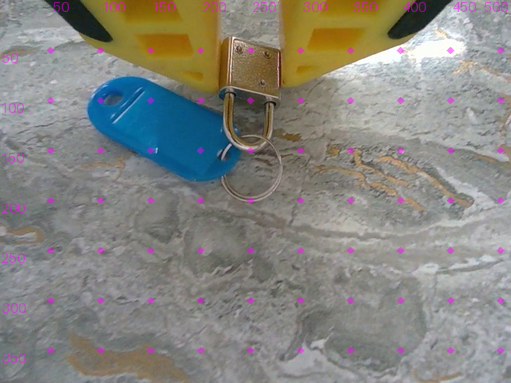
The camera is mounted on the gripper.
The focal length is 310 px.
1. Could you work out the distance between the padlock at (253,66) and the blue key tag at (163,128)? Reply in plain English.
~3.1 cm
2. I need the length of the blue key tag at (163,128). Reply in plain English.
4.9 cm or so.
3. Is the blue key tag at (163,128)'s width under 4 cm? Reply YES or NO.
YES
